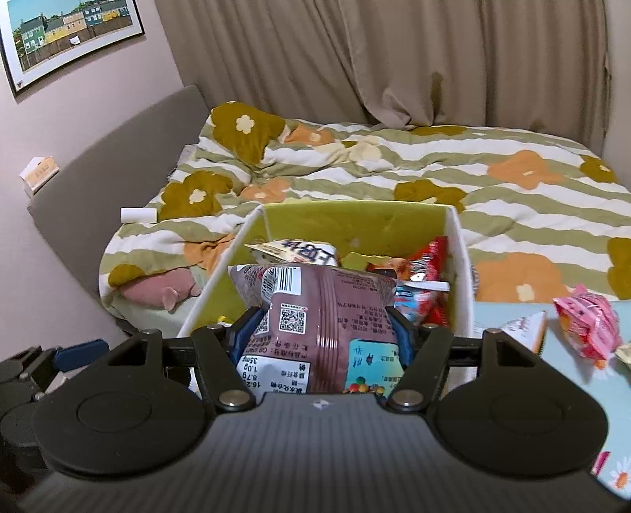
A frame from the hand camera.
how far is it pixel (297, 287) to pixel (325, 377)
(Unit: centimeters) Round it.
4 cm.
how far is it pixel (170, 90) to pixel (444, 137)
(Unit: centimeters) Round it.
139 cm.
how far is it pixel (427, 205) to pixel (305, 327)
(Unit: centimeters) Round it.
27 cm.
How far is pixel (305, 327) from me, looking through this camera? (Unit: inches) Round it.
4 in.
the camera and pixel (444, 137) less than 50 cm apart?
No.
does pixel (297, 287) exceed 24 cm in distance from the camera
No.
